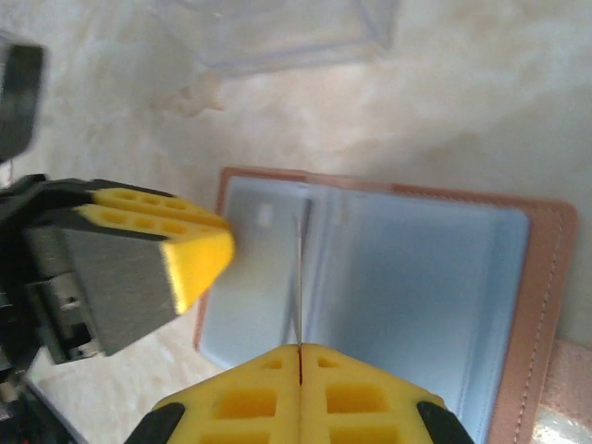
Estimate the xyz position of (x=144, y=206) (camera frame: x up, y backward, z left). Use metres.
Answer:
(0.009, -0.165, 0.069)

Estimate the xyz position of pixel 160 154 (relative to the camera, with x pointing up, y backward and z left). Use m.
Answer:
(0.047, -0.242, 0.091)

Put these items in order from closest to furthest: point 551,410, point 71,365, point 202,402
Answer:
1. point 202,402
2. point 551,410
3. point 71,365

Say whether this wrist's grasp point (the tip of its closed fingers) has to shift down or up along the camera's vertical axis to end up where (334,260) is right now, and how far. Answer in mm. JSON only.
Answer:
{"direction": "up", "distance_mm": 20}

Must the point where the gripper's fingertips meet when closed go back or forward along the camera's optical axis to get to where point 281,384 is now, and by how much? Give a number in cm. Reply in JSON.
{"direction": "back", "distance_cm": 2.3}

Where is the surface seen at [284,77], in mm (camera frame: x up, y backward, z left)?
(72, -177, 6)

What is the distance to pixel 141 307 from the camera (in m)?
0.145

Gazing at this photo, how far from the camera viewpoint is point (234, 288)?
0.639ft

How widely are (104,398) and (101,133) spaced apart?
0.701 ft

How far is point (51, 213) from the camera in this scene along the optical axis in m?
0.141

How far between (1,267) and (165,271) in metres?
0.052

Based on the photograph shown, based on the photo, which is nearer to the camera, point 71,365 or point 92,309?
point 92,309

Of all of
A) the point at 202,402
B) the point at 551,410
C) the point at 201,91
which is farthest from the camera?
the point at 201,91

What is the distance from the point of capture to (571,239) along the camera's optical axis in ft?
0.352

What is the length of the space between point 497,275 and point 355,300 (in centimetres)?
5.2

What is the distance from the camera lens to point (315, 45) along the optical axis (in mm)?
164

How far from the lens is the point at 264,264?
0.596ft

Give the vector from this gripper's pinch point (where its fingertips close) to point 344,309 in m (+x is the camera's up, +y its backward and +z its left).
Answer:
(0.001, -0.056, -0.019)

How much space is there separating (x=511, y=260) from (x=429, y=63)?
3.00 inches

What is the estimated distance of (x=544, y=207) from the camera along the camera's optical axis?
111 mm

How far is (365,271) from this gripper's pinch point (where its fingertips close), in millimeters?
62

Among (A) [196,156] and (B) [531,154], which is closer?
(B) [531,154]

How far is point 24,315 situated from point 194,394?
0.343ft

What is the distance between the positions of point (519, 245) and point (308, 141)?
95mm

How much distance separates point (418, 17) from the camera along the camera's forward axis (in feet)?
0.446

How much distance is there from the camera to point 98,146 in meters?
0.299
